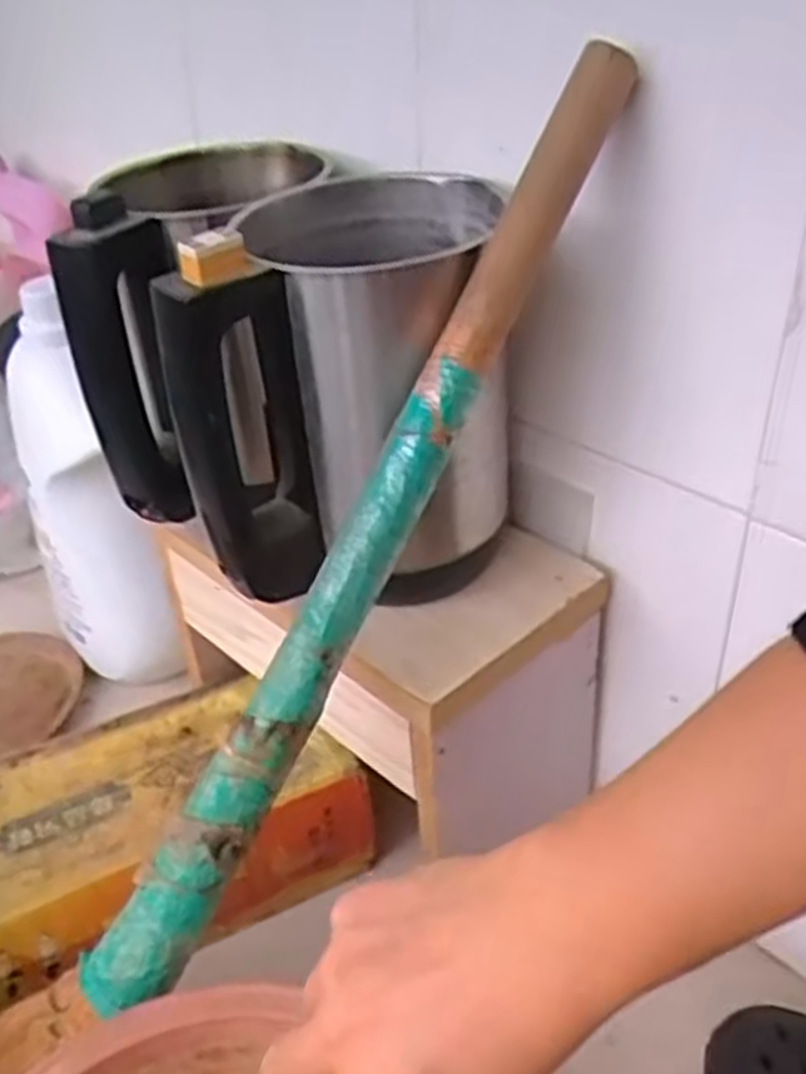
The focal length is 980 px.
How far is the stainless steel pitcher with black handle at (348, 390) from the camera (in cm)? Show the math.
Edge pixels: (294, 189), (294, 597)
Real size: about 24.1 cm
Apparent size = 597 - 189 = 408 px
Distance from the camera = focal length * real size / apparent size = 980 * 24.1 / 408 = 57.9 cm
